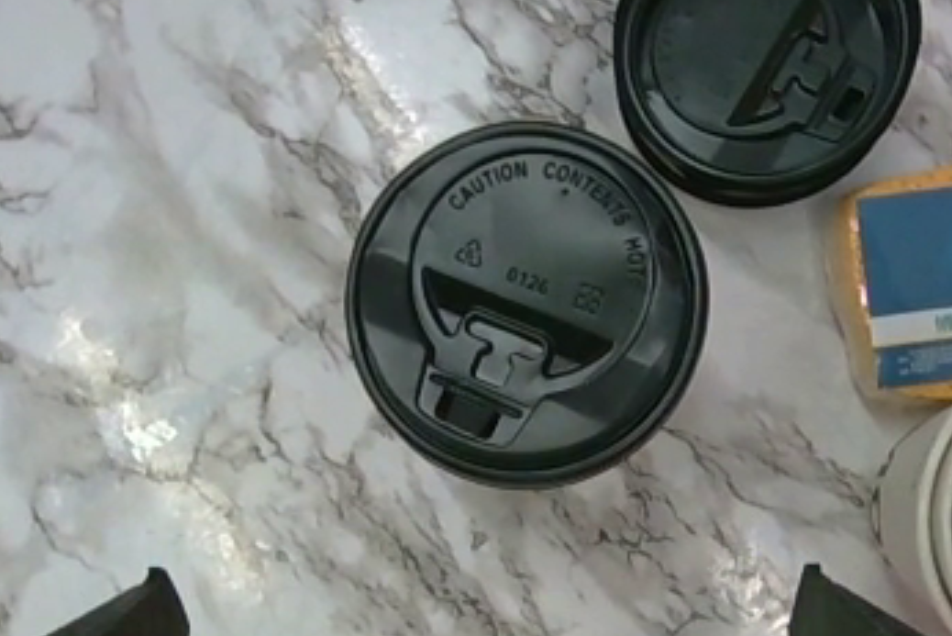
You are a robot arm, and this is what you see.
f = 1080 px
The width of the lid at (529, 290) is 9 cm.
